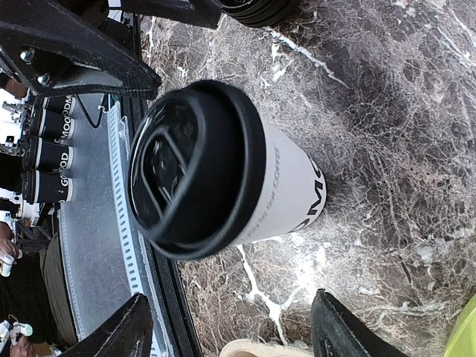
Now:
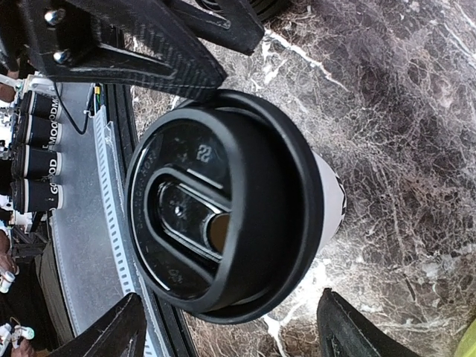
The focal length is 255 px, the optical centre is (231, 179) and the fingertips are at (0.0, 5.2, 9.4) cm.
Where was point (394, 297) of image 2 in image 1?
[391, 280]
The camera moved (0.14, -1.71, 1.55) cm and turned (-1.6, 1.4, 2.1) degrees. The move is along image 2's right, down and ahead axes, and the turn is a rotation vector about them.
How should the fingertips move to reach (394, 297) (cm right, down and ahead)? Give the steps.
Same point in image 1: (391, 280)
Lens distortion: too large to triangulate
Depth by eye ≈ 13.5 cm
Right of the camera ≈ 11.1 cm
Down from the camera ≈ 8.0 cm
Offset = (right, down, depth) - fingertips = (11.1, 8.0, 13.5) - (0.0, 5.2, 9.4) = (11.1, 2.8, 4.1) cm
Between the fingers? no
